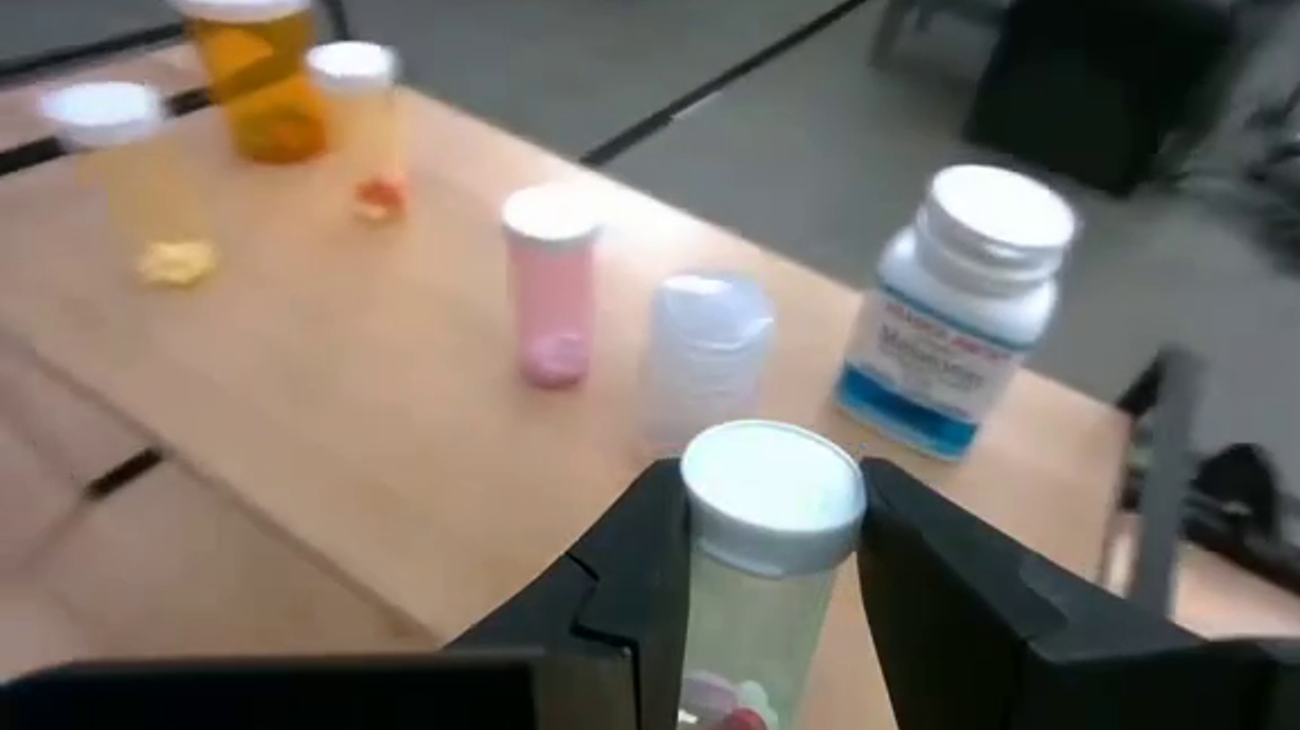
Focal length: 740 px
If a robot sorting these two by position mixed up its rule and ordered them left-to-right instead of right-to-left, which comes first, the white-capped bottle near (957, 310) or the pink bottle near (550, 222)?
The pink bottle.
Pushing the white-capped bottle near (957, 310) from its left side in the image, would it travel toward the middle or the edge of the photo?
The edge.
